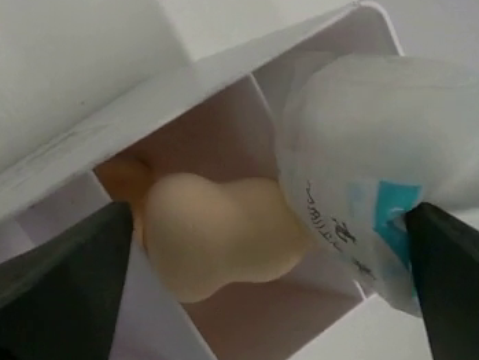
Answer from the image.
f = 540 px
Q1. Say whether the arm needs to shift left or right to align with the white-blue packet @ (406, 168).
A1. Right

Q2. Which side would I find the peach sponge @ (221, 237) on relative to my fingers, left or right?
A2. Left

